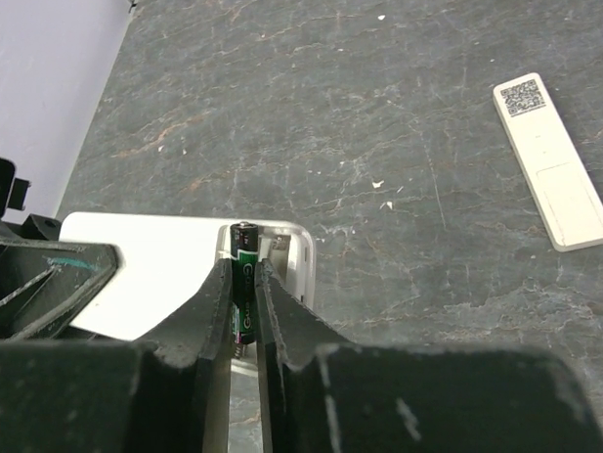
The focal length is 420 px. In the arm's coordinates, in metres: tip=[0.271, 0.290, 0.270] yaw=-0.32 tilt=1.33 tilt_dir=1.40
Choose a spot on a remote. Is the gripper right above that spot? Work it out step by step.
Remote: pixel (150, 277)
Where the gripper would land: (403, 342)
Error right in the picture ≈ -0.044 m
Error up in the picture ≈ 0.002 m
Picture right, in the arm's axes = (cos(yaw), sin(yaw)) = (cos(-0.32), sin(-0.32)) = (0.949, -0.315)
Picture up, in the arm's axes = (-sin(yaw), cos(yaw)) = (0.315, 0.949)
Move = error right × picture right + error up × picture up = -0.044 × (0.949, -0.315) + 0.002 × (0.315, 0.949) = (-0.041, 0.016) m
Target = tip + move = (0.271, 0.290) + (-0.041, 0.016) = (0.230, 0.306) m
Distance to move = √((-0.041)² + 0.016²) = 0.044 m
Lined up (within 0.02 m)? 0.044 ≥ 0.02, so no
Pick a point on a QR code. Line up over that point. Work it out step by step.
QR code: pixel (523, 98)
Where the gripper would land: (403, 342)
Error right in the picture ≈ 0.128 m
Error up in the picture ≈ 0.185 m
Picture right, in the arm's axes = (cos(yaw), sin(yaw)) = (cos(-0.32), sin(-0.32)) = (0.949, -0.315)
Picture up, in the arm's axes = (-sin(yaw), cos(yaw)) = (0.315, 0.949)
Move = error right × picture right + error up × picture up = 0.128 × (0.949, -0.315) + 0.185 × (0.315, 0.949) = (0.180, 0.135) m
Target = tip + move = (0.271, 0.290) + (0.180, 0.135) = (0.451, 0.425) m
Distance to move = √(0.180² + 0.135²) = 0.225 m
Lined up to begin with (within 0.02 m)? 0.225 ≥ 0.02, so no
